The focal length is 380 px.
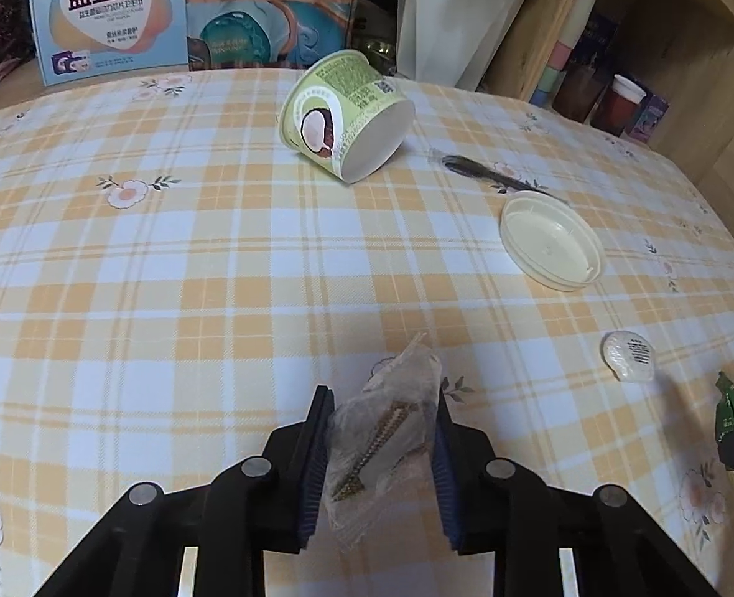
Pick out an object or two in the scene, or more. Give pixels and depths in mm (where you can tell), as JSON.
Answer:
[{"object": "cloth", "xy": [130, 289], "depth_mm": 181}, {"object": "clear bag", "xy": [389, 432]}, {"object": "dark spoon", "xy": [482, 172], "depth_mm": 301}, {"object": "tipped cup", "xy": [348, 117], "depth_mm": 206}, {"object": "small white seal", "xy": [629, 357], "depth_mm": 202}, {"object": "lid", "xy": [553, 242], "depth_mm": 270}]

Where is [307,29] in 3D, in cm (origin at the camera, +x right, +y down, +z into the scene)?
(-6.8, -29.8, 34.6)

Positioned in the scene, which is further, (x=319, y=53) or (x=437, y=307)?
(x=319, y=53)

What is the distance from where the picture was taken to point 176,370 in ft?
0.53

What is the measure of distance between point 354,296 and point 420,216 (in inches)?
3.33

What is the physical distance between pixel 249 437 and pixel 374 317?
8.8cm

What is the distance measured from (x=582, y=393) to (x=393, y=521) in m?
0.13

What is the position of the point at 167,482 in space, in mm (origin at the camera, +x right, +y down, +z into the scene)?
(-85, 78, 133)

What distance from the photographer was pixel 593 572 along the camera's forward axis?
0.149 ft

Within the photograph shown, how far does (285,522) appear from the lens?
0.06 meters

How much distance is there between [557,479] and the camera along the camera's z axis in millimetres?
163

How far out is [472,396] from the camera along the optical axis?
0.603 feet

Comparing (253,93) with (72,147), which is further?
(253,93)

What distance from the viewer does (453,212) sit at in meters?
0.26

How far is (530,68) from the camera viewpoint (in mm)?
404

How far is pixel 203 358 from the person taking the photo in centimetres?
16.9

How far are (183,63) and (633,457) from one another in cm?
63.4

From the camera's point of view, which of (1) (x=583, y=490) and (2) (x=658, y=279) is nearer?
(1) (x=583, y=490)
